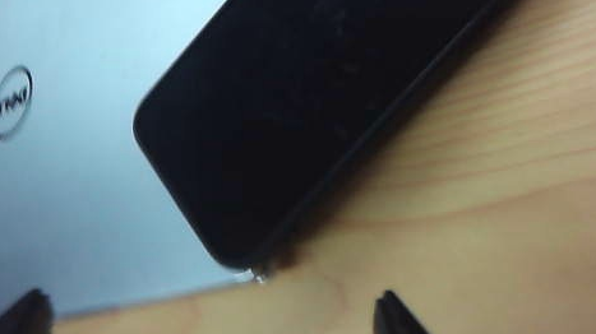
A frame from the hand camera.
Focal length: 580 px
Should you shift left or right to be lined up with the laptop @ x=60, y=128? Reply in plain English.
To grasp the laptop @ x=60, y=128, the jaws have to slide left.

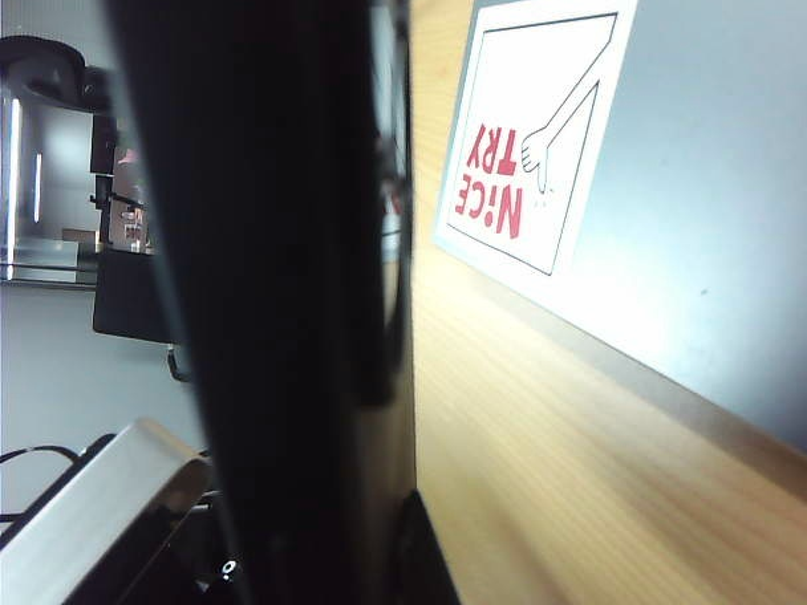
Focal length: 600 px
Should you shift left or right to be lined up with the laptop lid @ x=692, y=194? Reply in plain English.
To grasp the laptop lid @ x=692, y=194, the jaws have to slide right.

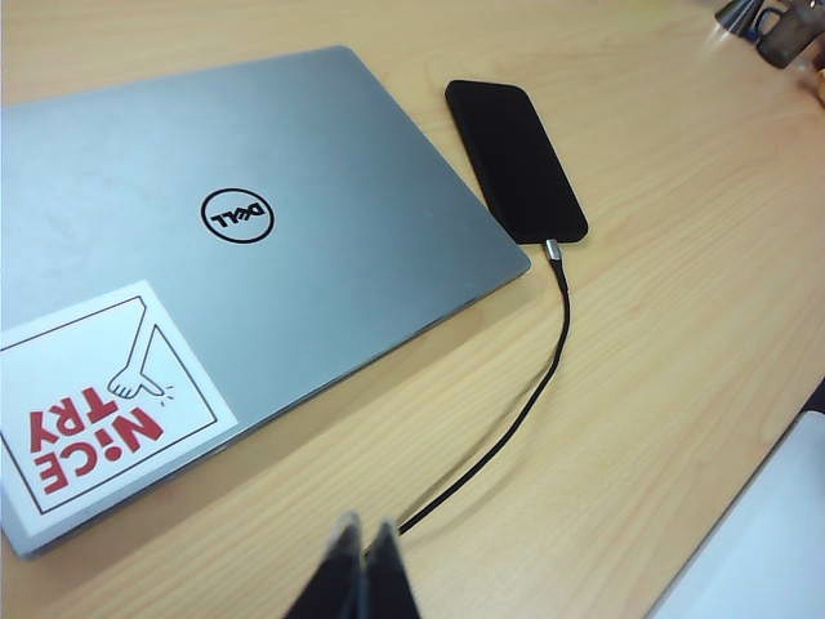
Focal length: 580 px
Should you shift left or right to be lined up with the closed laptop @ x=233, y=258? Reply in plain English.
To grasp the closed laptop @ x=233, y=258, the jaws have to slide left.

